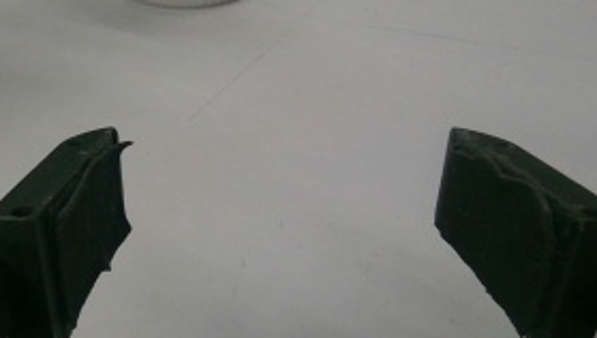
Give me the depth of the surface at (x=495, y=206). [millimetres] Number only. 88
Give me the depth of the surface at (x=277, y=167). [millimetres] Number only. 208
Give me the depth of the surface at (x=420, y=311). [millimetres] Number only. 157
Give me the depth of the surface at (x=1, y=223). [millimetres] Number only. 64
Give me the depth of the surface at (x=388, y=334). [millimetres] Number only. 151
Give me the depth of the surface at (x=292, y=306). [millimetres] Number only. 158
